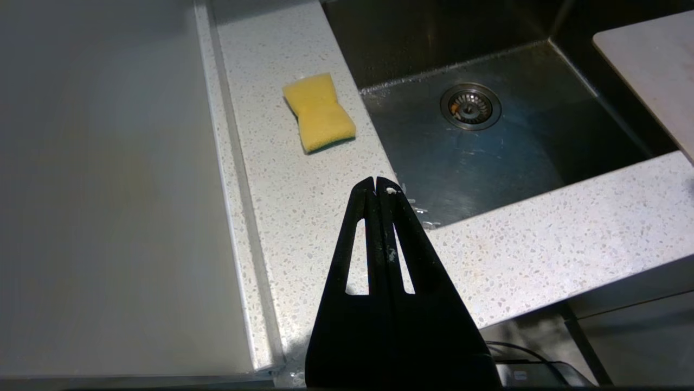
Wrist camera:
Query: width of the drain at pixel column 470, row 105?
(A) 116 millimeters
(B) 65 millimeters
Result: A
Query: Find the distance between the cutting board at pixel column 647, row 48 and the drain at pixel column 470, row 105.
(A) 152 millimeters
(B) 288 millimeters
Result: B
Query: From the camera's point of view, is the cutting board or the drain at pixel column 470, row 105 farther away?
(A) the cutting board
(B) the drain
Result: B
